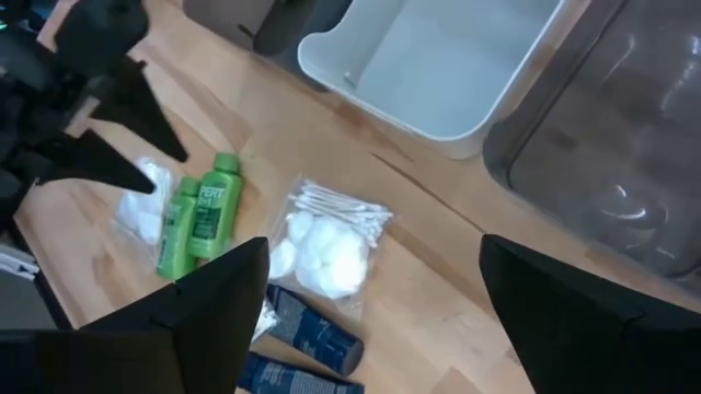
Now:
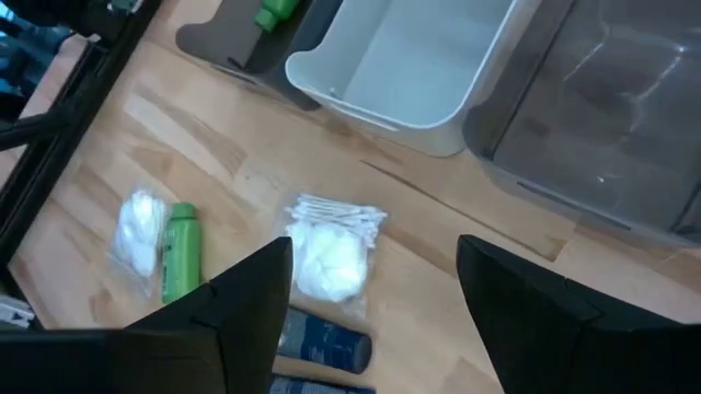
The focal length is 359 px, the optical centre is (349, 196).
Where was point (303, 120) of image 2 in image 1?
[313, 101]
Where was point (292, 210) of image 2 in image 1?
[296, 199]
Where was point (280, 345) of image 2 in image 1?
[275, 333]
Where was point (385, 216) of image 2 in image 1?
[390, 216]
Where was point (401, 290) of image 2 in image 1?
[399, 293]
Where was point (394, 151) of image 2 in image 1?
[407, 147]
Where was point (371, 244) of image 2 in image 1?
[374, 244]
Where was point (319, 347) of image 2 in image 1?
[311, 343]
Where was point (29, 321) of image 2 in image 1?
[33, 274]
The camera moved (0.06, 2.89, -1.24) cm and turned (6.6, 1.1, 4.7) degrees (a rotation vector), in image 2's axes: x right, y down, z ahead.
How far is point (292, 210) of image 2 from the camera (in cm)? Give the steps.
In image 1: (296, 199)
Lens distortion: small
Without the rotation = (296, 199) rotated by (-6.6, -1.1, -4.7) degrees = (291, 245)
Disparity in y = 245 - 210 = 35 px
Pixels from centre = 245 - 196 = 49 px
Depth = (focal length · move down - pixels from centre · move ahead) / disparity = (359 · 2.89 - 49 · (-1.24)) / 35 = (1037.51 - (-60.76)) / 35 = 1098.27 / 35 = 31.4 cm
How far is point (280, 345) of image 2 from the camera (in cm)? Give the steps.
In image 1: (275, 333)
Lens distortion: small
Without the rotation = (275, 333) rotated by (-6.6, -1.1, -4.7) degrees = (277, 390)
Disparity in y = 390 - 345 = 45 px
Pixels from centre = 390 - 196 = 194 px
Depth = (focal length · move down - pixels from centre · move ahead) / disparity = (359 · 2.89 - 194 · (-1.24)) / 45 = (1037.51 - (-240.56)) / 45 = 1278.07 / 45 = 28.4 cm
